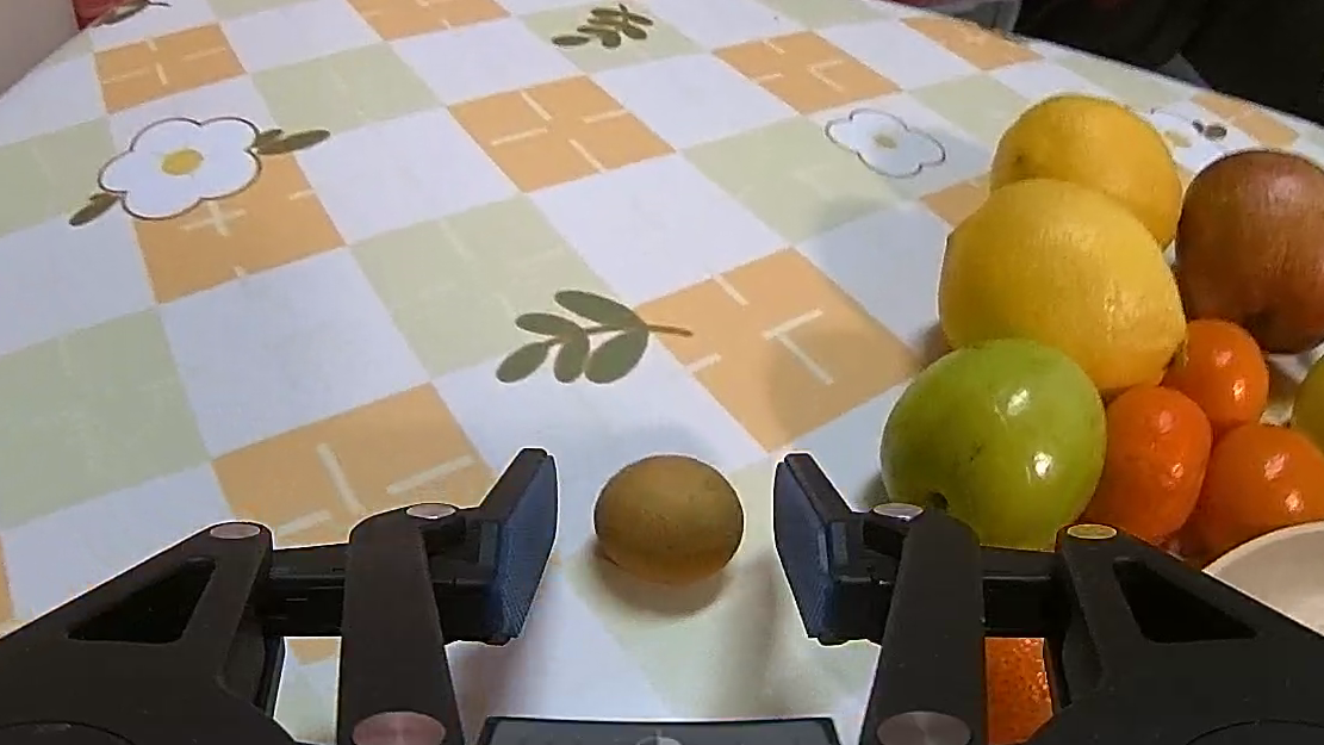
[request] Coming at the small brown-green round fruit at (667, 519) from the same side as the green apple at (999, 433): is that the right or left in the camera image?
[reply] right
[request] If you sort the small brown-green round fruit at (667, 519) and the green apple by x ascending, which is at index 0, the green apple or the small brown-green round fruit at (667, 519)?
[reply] the small brown-green round fruit
